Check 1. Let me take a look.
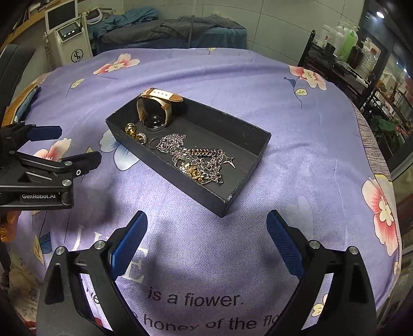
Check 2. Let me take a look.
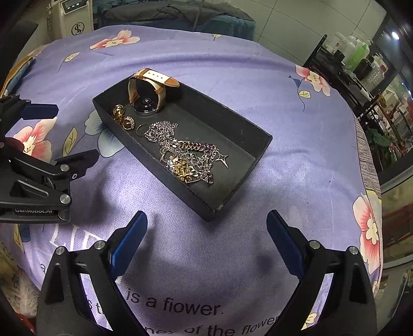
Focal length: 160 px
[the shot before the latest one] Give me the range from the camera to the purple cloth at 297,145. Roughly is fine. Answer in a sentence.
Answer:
I'd say 20cm.
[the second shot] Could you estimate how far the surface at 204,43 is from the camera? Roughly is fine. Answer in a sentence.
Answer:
The camera is 30cm from the surface at 204,43.
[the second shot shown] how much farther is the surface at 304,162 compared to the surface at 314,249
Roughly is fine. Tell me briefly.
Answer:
12cm, approximately.
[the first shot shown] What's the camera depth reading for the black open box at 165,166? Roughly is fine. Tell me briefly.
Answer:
15cm or so.
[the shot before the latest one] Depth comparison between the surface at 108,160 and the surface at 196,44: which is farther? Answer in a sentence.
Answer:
It's the surface at 196,44.
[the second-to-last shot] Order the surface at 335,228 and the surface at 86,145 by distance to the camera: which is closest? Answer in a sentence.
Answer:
That's the surface at 335,228.
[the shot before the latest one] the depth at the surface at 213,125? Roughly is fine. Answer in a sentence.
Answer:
The camera is 20cm from the surface at 213,125.
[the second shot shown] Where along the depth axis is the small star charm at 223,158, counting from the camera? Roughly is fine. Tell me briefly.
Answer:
17cm.
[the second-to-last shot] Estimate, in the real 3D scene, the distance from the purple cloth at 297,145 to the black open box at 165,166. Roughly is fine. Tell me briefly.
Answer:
Around 18cm.
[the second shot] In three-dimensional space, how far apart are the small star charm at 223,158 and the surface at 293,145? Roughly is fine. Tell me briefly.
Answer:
Roughly 11cm in a straight line.
